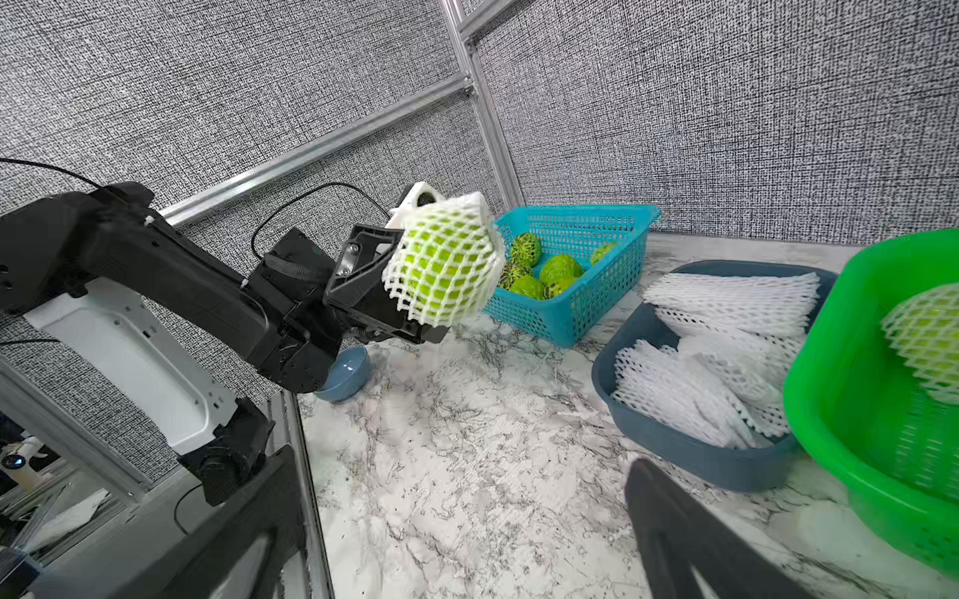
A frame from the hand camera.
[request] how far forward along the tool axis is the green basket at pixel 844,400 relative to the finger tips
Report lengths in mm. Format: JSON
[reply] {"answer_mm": 127}
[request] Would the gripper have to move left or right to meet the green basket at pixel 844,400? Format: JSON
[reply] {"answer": "right"}
